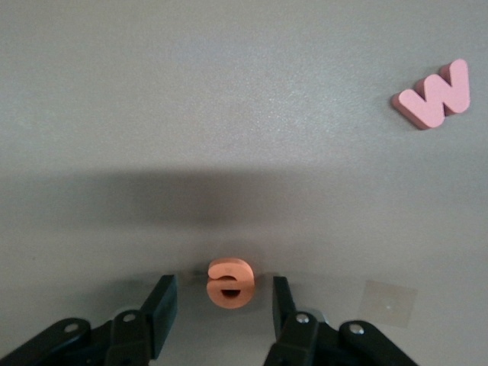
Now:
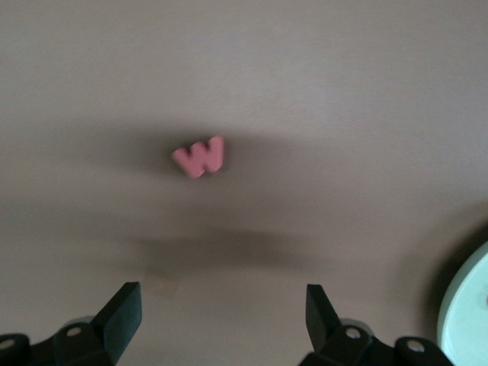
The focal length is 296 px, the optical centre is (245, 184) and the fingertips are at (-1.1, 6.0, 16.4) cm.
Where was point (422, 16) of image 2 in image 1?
out of view
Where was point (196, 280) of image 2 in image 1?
[441, 287]
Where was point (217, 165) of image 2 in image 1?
[465, 103]
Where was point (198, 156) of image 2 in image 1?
[434, 95]
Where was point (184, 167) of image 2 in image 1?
[415, 114]
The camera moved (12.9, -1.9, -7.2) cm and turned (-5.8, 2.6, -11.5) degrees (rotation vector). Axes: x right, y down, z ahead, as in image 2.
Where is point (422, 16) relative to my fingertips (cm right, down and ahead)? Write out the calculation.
Match in image 1: out of view, so can't triangulate
Estimated depth ≈ 20.5 cm
Right of the camera ≈ 12.4 cm
Down from the camera ≈ -11.8 cm
Offset = (right, down, depth) − fingertips = (12.4, -11.8, 20.5) − (-1.1, 6.0, 16.4) = (13.5, -17.8, 4.1) cm
If I closed now, would that point be between the fingertips? no
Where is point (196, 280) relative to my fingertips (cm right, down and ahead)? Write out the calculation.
Match in image 1: (441, 287)
Lens distortion: small
With the camera's turn undone = (441, 287) rotated by (5.8, -2.6, 11.5) degrees = (396, 285)
Shift in x = 396 − 196 = 200 px
Pixels from centre = 396 − 245 = 151 px
Depth = (focal length × move right − pixels from centre × move ahead) / shift = (296 × 12.9 − 151 × (-7.2)) / 200 = (3818.4 − (-1087.2)) / 200 = 4905.6 / 200 = 24.5 cm
Right of the camera = (x − centre x) × depth / focal length = (196 − 245) × 24.5 / 296 = -4.1 cm
Down from the camera = (y − centre y) × depth / focal length = (280 − 184) × 24.5 / 296 = 7.9 cm
Offset = (right, down, depth) − fingertips = (-4.1, 7.9, 24.5) − (-1.1, 6.0, 16.4) = (-3.0, 1.9, 8.1) cm
If I closed now, would that point be between the fingertips? no
